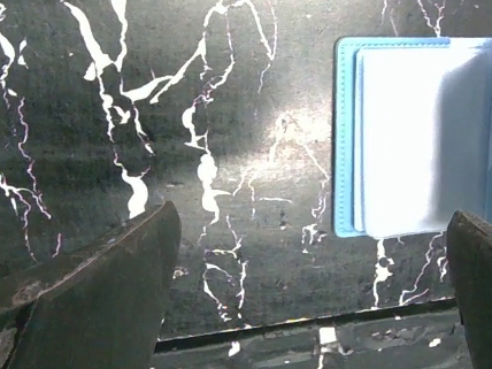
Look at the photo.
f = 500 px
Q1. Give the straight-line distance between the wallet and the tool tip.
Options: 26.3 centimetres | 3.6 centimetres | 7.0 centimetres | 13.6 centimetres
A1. 13.6 centimetres

